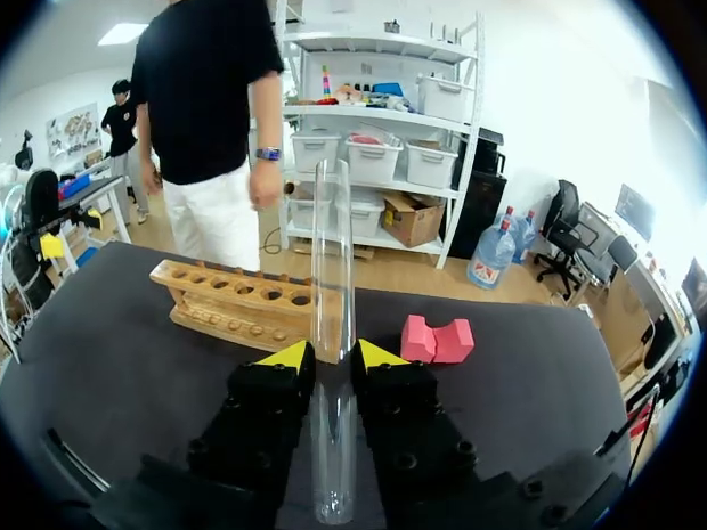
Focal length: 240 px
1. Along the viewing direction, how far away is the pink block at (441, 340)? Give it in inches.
Approx. 10.5 in
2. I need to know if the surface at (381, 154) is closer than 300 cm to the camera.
Yes
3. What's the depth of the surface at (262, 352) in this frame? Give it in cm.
Approx. 25.6 cm
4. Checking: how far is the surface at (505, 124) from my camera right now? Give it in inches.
Approx. 53.0 in
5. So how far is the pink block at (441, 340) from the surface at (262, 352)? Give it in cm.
Approx. 21.3 cm
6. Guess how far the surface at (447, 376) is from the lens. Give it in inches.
Approx. 9.9 in
